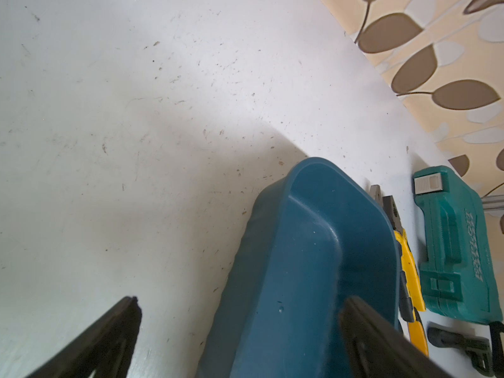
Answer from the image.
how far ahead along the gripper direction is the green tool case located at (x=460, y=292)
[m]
0.155
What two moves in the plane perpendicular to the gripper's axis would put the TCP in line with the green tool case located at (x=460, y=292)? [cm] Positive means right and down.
33.1, 18.9
